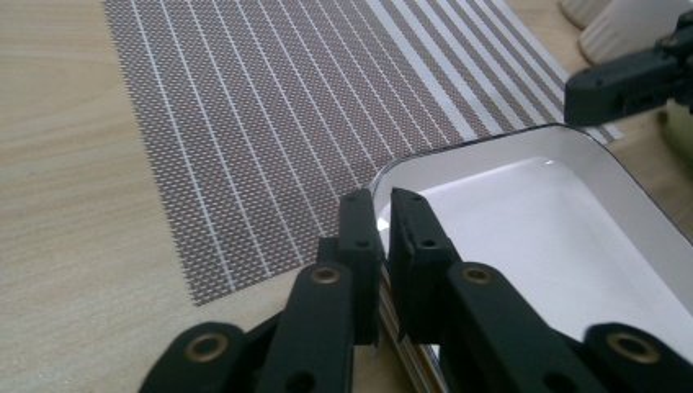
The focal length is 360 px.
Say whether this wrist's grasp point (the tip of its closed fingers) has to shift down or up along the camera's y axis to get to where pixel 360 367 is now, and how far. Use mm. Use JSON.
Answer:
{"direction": "down", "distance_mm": 49}

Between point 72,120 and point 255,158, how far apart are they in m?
0.067

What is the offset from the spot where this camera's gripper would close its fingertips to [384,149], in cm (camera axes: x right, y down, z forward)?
(0.9, -3.0, 6.0)

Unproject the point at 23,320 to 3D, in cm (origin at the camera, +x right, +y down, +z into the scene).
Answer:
(-9.0, 3.4, 9.7)

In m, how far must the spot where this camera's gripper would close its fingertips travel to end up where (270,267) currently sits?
0.043

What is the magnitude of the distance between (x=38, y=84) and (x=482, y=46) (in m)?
0.259

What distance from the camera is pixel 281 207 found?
0.140m

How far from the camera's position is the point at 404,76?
209 millimetres

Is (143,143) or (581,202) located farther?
(581,202)

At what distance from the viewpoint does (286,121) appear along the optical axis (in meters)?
0.163

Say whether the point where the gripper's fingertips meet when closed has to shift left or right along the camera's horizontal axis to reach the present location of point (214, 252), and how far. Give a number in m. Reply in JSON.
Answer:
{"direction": "left", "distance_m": 0.056}

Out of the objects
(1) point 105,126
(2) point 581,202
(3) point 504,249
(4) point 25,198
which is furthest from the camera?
(2) point 581,202

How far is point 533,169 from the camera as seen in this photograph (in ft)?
0.630

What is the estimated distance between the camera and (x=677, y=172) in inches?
10.20

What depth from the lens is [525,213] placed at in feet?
0.587

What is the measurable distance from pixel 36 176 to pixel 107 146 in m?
0.023

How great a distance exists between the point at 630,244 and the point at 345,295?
0.189m

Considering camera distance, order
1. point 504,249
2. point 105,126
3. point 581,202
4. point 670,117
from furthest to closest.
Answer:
point 670,117 → point 581,202 → point 504,249 → point 105,126

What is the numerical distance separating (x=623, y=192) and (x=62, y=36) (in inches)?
10.69

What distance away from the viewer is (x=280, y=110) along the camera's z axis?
6.50 inches

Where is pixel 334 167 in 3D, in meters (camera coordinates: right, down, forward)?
(-0.006, -0.013, 0.158)

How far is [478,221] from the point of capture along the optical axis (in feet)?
0.550

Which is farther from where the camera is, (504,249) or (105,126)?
(504,249)

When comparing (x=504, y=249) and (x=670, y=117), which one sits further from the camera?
(x=670, y=117)

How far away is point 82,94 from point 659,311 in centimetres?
27.1

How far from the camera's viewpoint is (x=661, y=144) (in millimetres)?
272

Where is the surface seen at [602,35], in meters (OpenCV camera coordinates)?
(0.211, -0.133, 0.290)
